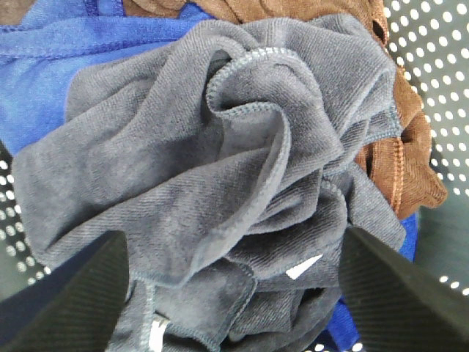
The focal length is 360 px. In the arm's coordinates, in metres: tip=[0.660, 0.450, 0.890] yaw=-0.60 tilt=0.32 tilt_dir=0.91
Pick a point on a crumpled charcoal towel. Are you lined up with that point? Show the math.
Crumpled charcoal towel: at (220, 162)
Spot straight below the gripper: (230, 238)
Gap right in the picture: about -0.003 m
Gap up in the picture: about 0.028 m
Picture right, in the arm's axes = (cos(yaw), sin(yaw)) = (cos(-0.60), sin(-0.60)) = (0.825, -0.565)
Picture up, in the arm's axes = (-sin(yaw), cos(yaw)) = (0.565, 0.825)
Move = gap right * picture right + gap up * picture up = -0.003 * (0.825, -0.565) + 0.028 * (0.565, 0.825) = (0.013, 0.025) m
Goal = tip + move = (0.660, 0.450) + (0.013, 0.025) = (0.673, 0.475) m
Distance to move = sqrt(0.013^2 + 0.025^2) = 0.028 m
Lined up (within 0.02 m)? 0.028 >= 0.02, so no
